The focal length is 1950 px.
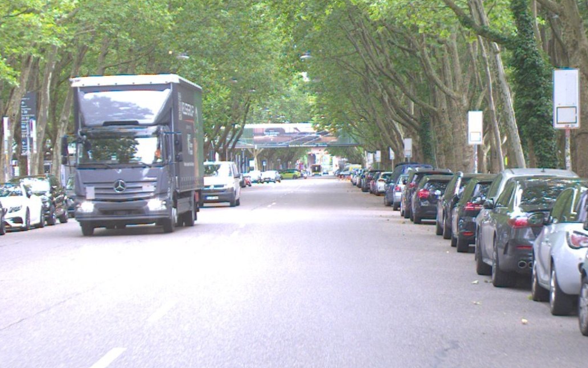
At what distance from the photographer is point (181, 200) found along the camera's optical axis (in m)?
46.9

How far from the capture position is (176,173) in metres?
46.9

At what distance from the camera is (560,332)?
19.0 m

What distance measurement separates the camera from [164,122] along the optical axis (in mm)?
47247

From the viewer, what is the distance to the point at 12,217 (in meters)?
48.0

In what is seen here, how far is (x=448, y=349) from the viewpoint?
16.7 metres

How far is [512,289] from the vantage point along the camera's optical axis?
84.6ft

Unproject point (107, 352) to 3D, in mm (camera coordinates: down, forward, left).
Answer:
(1382, 16115, 1542)

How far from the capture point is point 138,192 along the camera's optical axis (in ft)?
154

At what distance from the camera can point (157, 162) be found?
46.9m
